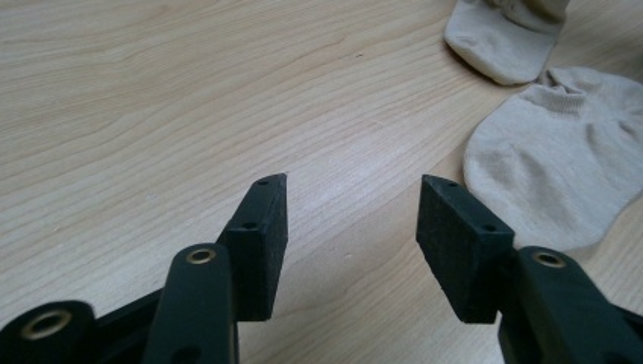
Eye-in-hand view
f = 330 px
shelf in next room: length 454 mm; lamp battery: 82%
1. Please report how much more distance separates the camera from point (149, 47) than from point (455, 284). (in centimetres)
Roughly 13.5 centimetres
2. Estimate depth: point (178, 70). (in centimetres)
Roughly 20.5 centimetres
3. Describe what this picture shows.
A dark two-fingered gripper is held open over a light wood-grain surface, with pale socks lying off to the right.
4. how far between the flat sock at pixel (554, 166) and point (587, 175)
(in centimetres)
Roughly 1.9 centimetres
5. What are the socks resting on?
The socks are resting on a surface with a light wood grain.
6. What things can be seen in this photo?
Pale socks, a light wood-grain surface and the two dark fingers of a gripper are in view.
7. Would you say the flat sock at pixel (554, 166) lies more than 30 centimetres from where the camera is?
No
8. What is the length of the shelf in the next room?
454 mm
